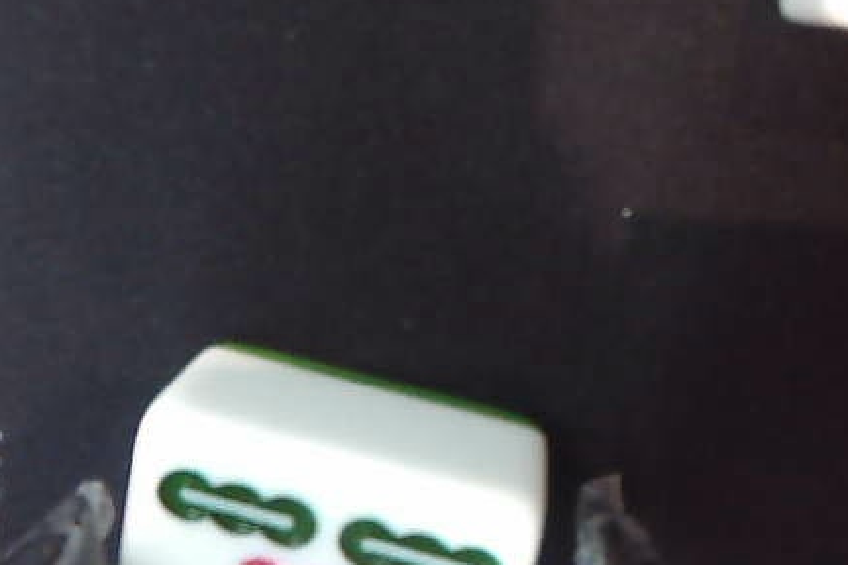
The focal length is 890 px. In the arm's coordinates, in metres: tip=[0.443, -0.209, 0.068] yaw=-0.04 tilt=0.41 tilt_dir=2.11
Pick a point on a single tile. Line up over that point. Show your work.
Single tile: pixel (336, 518)
Spot straight below the gripper: (334, 535)
Gap right in the picture: about 0.001 m
Gap up in the picture: about 0.003 m
Picture right, in the arm's axes = (cos(yaw), sin(yaw)) = (cos(-0.04), sin(-0.04)) = (0.999, -0.040)
Picture up, in the arm's axes = (-sin(yaw), cos(yaw)) = (0.040, 0.999)
Move = gap right * picture right + gap up * picture up = 0.001 * (0.999, -0.040) + 0.003 * (0.040, 0.999) = (0.001, 0.003) m
Goal = tip + move = (0.443, -0.209) + (0.001, 0.003) = (0.444, -0.206) m
Length of the move = sqrt(0.001^2 + 0.003^2) = 0.003 m
Lined up already (within 0.02 m)? 0.003 < 0.02, so yes
